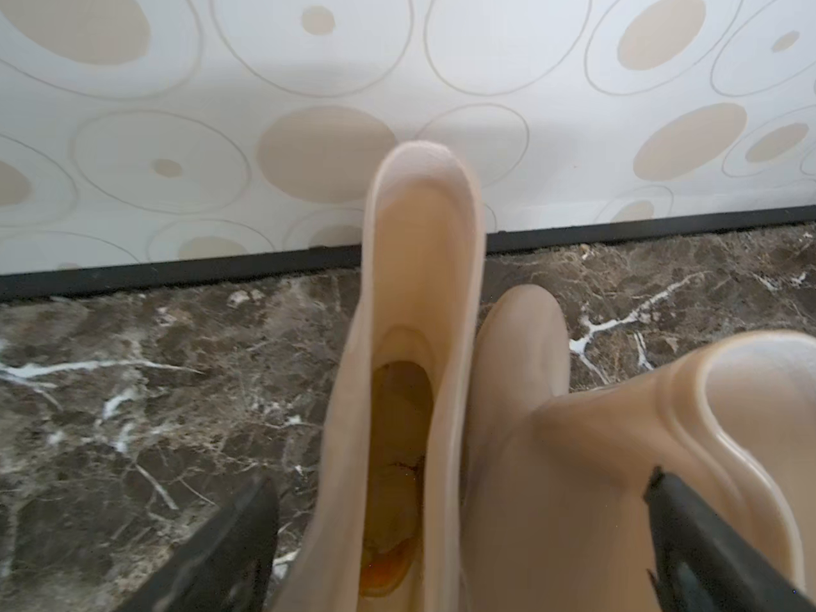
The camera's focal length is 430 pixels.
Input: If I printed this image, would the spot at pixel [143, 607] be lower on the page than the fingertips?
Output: yes
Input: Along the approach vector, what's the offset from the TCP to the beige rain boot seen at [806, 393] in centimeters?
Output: 3.6
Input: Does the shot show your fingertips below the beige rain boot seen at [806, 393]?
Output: yes
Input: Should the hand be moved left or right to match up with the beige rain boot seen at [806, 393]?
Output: right
